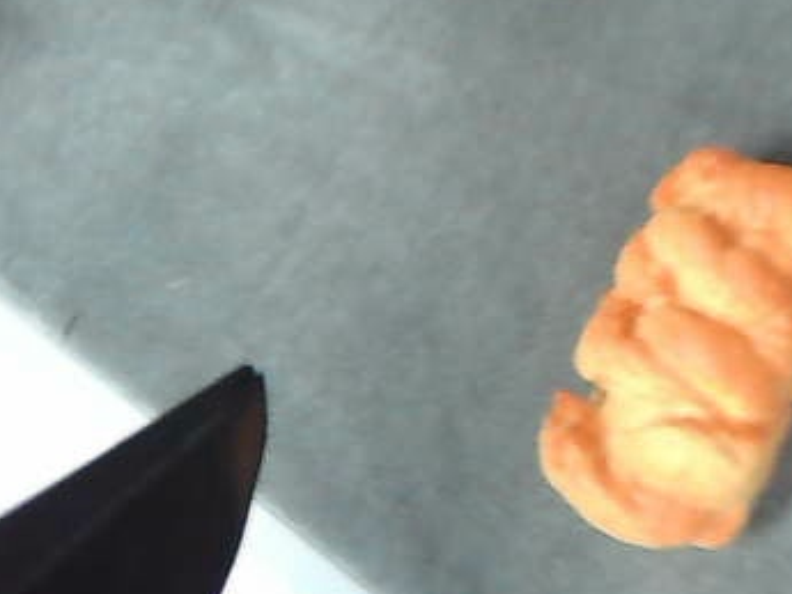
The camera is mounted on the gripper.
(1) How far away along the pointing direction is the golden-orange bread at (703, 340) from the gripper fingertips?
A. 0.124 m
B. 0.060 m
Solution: A
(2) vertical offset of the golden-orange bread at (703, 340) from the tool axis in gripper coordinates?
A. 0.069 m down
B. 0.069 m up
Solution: A
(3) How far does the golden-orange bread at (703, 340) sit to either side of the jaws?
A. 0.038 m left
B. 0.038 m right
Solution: B
